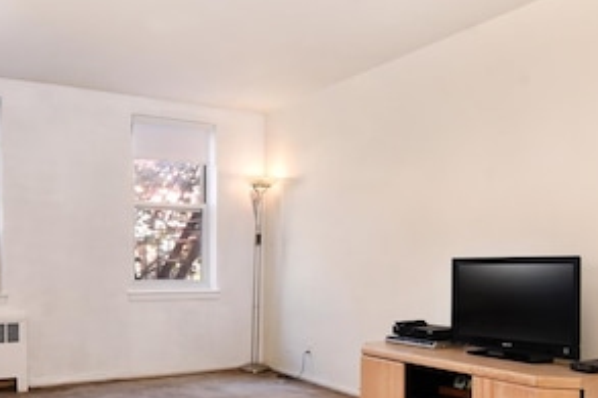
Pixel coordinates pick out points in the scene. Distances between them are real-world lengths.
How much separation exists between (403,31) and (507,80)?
736 mm

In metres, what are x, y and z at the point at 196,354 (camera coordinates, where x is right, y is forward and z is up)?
(-0.95, 5.90, -1.45)

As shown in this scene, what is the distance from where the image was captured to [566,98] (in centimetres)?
363

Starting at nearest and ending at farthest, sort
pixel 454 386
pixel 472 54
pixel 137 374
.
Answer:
pixel 454 386 < pixel 472 54 < pixel 137 374

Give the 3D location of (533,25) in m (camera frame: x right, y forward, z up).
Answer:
(1.31, 3.83, 0.95)

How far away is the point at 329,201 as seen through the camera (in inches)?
215

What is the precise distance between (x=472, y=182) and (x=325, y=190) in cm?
162

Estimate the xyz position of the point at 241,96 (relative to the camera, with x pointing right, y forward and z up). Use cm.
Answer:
(-51, 585, 88)

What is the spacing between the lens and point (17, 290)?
16.8 ft

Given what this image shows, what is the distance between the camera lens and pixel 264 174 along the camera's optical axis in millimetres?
6382

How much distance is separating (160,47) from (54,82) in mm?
1360

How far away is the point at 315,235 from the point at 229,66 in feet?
5.24

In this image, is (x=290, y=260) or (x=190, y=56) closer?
(x=190, y=56)

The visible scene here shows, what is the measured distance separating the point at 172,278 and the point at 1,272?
1.51m

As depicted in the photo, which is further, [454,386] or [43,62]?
[43,62]

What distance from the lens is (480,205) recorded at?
407cm

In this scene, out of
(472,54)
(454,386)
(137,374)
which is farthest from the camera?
(137,374)

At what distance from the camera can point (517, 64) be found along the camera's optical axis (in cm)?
391

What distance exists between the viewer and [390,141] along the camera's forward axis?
15.9 ft

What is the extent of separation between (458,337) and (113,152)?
11.3 feet

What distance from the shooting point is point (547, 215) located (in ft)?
12.0

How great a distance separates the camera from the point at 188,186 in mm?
6128

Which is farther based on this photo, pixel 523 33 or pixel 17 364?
pixel 17 364
